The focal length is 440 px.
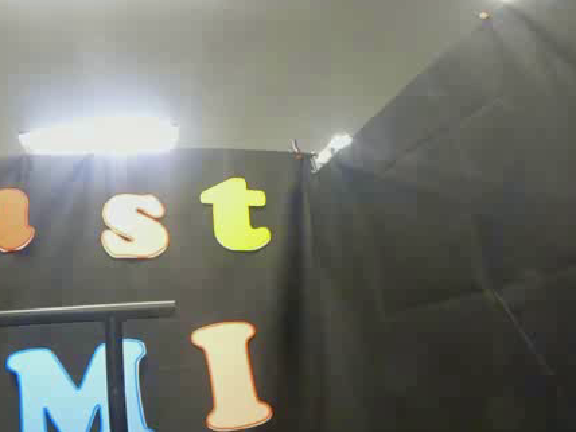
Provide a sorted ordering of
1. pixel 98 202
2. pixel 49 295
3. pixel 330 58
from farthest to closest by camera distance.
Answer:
1. pixel 330 58
2. pixel 98 202
3. pixel 49 295

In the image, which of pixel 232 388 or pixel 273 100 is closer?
pixel 232 388

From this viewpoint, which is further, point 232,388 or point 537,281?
point 232,388

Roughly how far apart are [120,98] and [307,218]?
2246 millimetres

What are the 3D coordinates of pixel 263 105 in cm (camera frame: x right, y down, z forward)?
(-15.7, -98.7, 328.7)

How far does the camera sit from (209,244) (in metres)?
1.199

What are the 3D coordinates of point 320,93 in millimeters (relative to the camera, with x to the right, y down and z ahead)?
(280, -1078, 3209)

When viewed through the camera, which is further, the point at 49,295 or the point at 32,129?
the point at 32,129

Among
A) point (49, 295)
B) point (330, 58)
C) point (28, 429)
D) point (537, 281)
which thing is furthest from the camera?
point (330, 58)

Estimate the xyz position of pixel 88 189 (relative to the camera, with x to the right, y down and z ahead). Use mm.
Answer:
(-587, -118, 1207)

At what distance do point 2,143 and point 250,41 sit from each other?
7.124 feet

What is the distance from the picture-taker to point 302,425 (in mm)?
962

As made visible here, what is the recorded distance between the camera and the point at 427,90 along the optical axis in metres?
0.936

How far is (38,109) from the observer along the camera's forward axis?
2.751m

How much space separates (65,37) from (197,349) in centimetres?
229.1

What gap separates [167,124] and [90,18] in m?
1.357

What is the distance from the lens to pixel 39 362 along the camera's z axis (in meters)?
0.860

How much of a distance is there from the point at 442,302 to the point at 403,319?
11.7cm

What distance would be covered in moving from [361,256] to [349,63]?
229.3 centimetres

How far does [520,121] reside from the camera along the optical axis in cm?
66.9

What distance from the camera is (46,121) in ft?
9.589

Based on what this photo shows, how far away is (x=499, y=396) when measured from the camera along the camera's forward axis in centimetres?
57.5

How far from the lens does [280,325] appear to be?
110.1 cm
